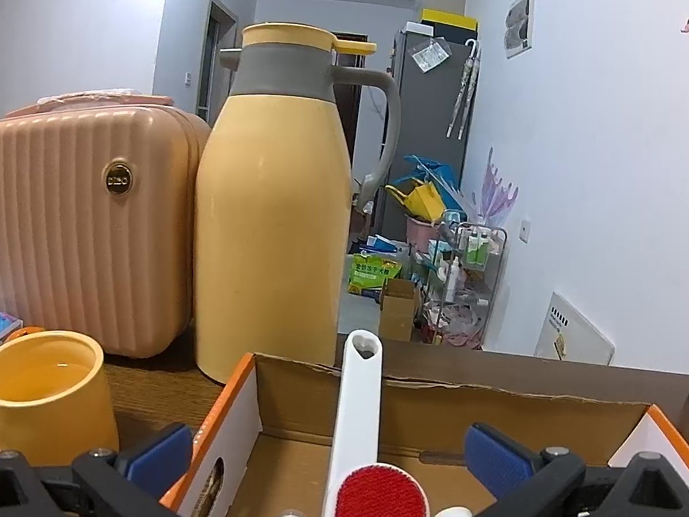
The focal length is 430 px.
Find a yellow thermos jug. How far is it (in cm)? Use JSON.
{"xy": [273, 186], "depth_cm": 31.4}
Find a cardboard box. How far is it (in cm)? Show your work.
Pixel: (400, 299)
Opposite edges: (381, 307), (416, 311)
Apparent size = √((416 − 381)² + (311 − 307)²) = 35 px
Actual size ≈ 17.3 cm
Distance = focal length × actual size ÷ apparent size = 430 × 17.3 ÷ 35 = 212.5 cm
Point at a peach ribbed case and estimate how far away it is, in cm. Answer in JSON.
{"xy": [40, 245], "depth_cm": 32.5}
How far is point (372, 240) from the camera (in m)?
2.848
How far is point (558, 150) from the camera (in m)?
1.363
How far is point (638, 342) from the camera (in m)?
0.875
